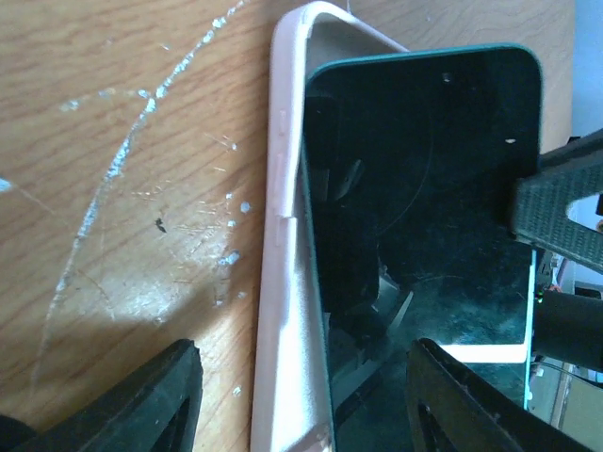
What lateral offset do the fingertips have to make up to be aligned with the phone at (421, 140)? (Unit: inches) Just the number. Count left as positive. -1.3
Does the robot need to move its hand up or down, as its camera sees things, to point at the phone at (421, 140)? up
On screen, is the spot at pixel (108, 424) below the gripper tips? yes
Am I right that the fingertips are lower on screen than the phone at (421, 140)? yes
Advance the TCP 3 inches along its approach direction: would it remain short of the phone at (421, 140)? no
